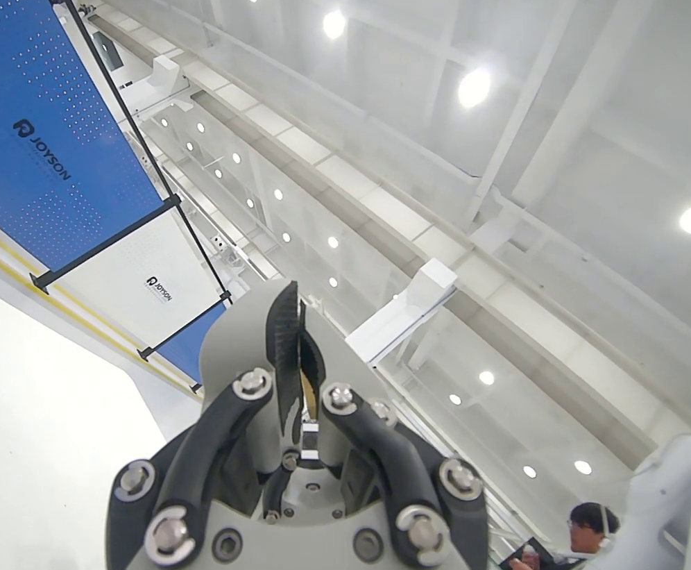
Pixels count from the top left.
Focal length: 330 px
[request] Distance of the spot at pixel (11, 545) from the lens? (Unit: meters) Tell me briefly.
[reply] Around 0.19 metres.
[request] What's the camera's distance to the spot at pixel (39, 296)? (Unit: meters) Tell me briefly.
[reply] 1.91 metres or so.
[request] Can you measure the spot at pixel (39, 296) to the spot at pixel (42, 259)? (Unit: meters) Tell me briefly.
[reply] Straight line: 0.26 metres.
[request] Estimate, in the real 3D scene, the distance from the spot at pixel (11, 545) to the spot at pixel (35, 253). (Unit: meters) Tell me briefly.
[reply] Just about 2.51 metres.
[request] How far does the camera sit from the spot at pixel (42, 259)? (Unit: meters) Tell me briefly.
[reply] 1.98 metres, roughly.
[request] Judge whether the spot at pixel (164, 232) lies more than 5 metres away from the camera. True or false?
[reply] False.
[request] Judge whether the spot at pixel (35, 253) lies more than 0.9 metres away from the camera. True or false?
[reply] True.
